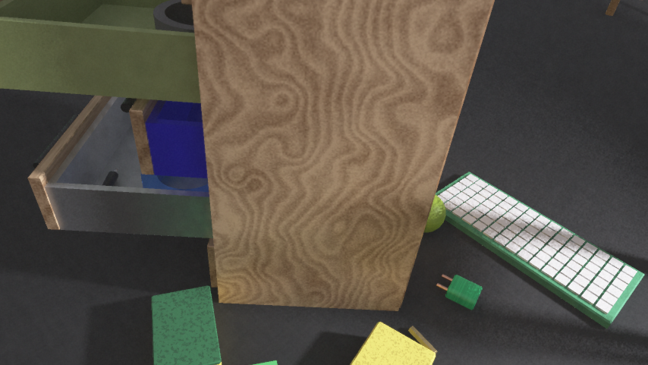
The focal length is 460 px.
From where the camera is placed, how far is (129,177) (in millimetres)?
594

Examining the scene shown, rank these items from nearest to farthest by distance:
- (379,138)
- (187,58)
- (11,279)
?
(187,58), (379,138), (11,279)

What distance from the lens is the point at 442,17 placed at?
0.355 metres

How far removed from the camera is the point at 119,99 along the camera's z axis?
638mm

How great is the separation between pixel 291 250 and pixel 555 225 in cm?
44.6

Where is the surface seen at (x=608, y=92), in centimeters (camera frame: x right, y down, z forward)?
(72.5, -23.0, 116.7)

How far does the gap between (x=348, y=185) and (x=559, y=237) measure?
1.367 ft

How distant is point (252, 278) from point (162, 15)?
0.300 metres

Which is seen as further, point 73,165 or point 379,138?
point 73,165

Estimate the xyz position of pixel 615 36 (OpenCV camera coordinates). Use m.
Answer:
(0.972, -0.487, 1.523)

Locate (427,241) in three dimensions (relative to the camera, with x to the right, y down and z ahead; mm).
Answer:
(155, 89, 689)

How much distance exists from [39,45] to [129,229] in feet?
0.700

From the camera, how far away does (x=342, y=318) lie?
0.572 m

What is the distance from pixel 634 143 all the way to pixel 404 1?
87.1 cm

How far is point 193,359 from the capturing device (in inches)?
18.65

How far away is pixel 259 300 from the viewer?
57.2 centimetres

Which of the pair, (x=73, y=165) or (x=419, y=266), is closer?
(x=73, y=165)

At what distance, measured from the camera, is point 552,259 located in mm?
657

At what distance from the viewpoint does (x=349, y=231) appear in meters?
0.498

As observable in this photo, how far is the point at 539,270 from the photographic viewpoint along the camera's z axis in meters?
0.643

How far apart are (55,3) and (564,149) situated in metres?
0.894

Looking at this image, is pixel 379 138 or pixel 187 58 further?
pixel 379 138

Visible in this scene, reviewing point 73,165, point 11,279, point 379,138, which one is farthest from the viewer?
point 11,279
